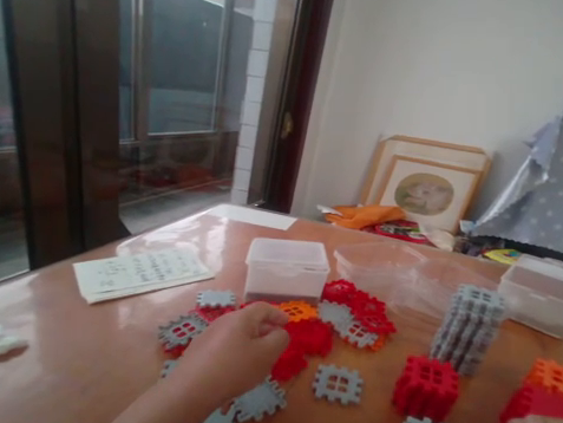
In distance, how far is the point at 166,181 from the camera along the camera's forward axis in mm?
2102

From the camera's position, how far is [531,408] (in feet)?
1.142

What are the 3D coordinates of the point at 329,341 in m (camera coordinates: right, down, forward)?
(0.065, 0.224, 0.507)

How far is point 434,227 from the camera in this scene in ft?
4.896

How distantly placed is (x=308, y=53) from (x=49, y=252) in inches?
46.42

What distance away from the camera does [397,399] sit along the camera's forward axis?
1.364ft

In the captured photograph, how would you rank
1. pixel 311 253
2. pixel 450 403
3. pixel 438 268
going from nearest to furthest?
pixel 450 403, pixel 311 253, pixel 438 268

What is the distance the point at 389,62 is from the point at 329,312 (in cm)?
147.2

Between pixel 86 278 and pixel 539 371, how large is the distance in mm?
634

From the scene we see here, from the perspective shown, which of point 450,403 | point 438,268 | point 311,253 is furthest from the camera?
point 438,268

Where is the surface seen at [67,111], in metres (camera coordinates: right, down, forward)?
(-0.410, -0.261, 0.775)

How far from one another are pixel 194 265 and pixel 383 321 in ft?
1.105

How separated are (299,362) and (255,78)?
57.35 inches

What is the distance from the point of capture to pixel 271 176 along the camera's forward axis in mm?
1654

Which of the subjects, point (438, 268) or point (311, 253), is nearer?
point (311, 253)

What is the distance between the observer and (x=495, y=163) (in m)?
1.515

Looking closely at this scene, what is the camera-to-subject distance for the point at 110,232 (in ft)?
3.285

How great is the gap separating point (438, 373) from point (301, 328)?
0.605 ft

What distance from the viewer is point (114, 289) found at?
0.609 metres

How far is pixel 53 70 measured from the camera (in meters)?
0.677

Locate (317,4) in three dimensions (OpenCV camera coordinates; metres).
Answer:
(0.128, -0.978, 1.267)
